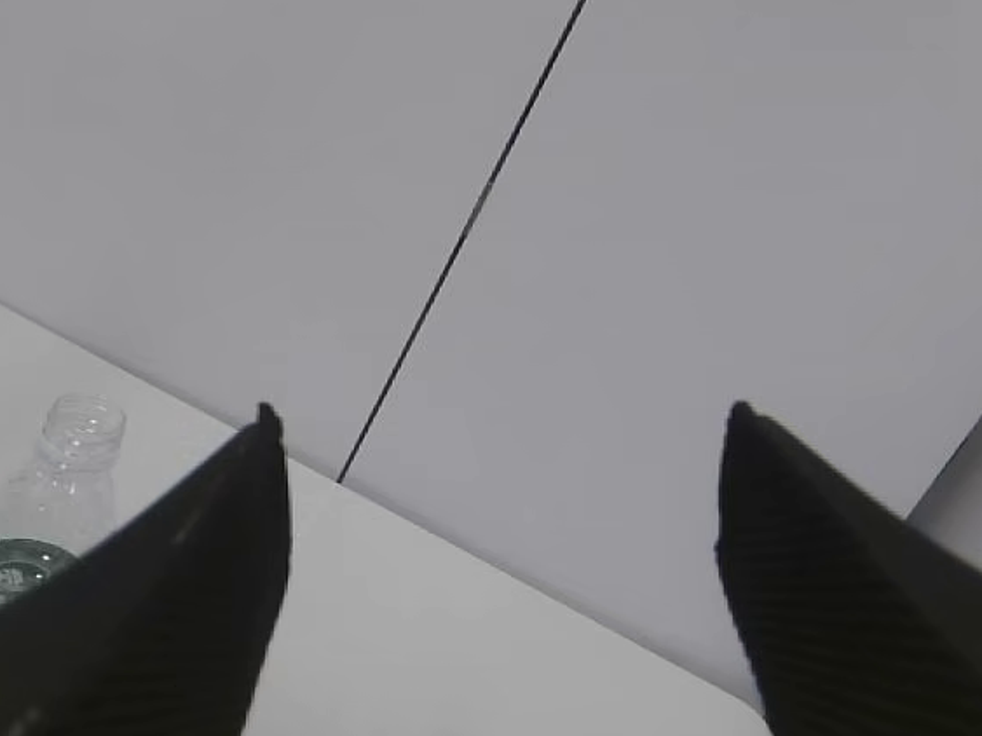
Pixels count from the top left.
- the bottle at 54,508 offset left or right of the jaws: Left by 18.4 cm
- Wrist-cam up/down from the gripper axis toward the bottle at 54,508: Down
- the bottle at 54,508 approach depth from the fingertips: 19.5 cm
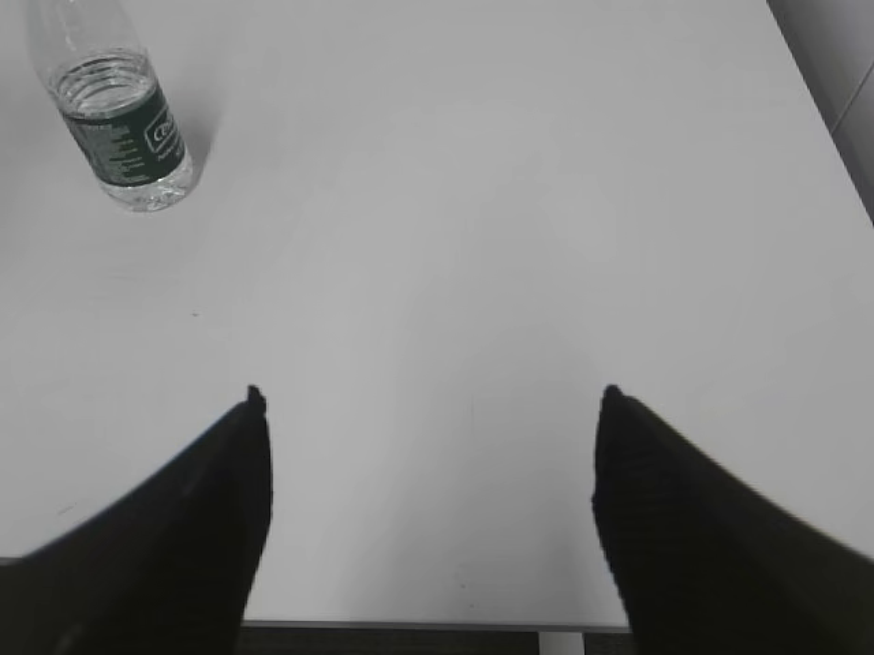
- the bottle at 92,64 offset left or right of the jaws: Left by 18.2 cm
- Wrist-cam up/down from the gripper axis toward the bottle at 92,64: Up
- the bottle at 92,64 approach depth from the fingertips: 29.8 cm
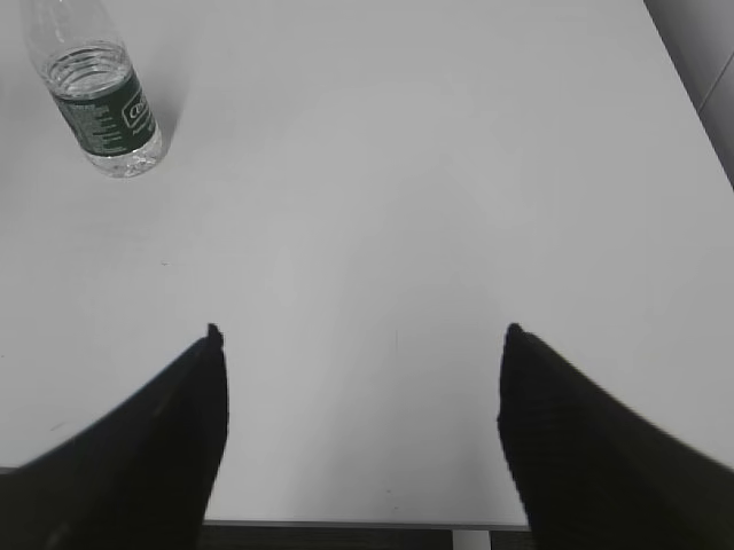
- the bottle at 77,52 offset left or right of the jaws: Left by 18.2 cm
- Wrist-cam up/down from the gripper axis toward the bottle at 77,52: Up
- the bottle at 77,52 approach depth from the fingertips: 29.8 cm
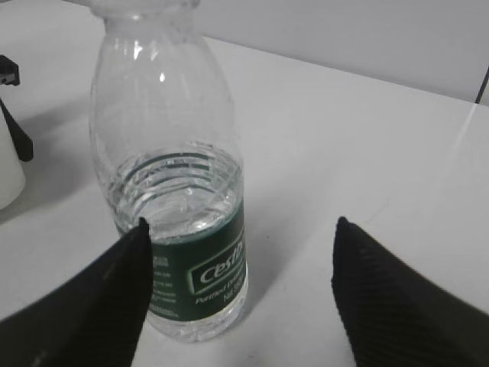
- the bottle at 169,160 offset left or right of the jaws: Left by 2.8 cm
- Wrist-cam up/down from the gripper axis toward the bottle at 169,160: Up
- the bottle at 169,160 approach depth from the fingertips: 3.7 cm
